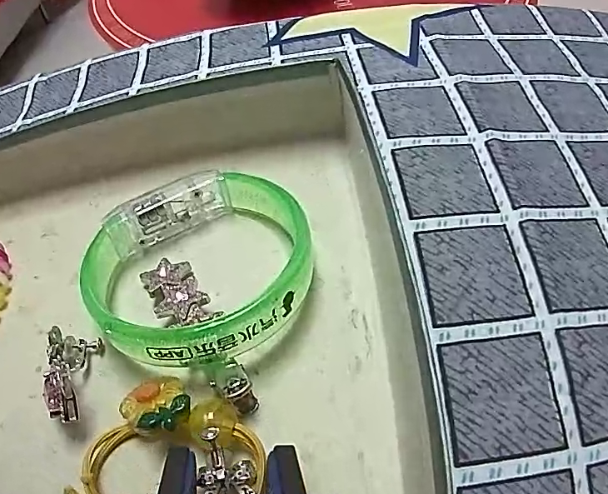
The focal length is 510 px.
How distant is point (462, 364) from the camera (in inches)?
5.57

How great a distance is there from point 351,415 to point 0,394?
0.384ft

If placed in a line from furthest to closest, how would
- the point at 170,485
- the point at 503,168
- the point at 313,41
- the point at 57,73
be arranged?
the point at 57,73 → the point at 313,41 → the point at 503,168 → the point at 170,485

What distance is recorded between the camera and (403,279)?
0.410 feet

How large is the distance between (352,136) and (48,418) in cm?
14.1

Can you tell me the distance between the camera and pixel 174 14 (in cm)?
59.7

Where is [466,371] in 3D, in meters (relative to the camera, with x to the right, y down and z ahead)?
(0.048, 0.034, 0.140)

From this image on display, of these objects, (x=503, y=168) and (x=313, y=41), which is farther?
(x=313, y=41)

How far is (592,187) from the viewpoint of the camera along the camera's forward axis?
179mm

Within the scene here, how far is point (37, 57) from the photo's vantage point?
1.618 meters

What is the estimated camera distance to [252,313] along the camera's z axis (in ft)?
0.434

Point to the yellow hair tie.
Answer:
(117,451)

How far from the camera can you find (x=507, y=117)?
0.680 feet

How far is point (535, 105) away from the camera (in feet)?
0.700

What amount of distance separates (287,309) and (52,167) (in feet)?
0.434

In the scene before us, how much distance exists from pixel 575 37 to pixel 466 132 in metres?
0.129

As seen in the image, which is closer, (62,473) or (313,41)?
(62,473)

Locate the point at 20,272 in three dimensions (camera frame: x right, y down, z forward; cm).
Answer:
(-11.1, 0.7, 18.1)
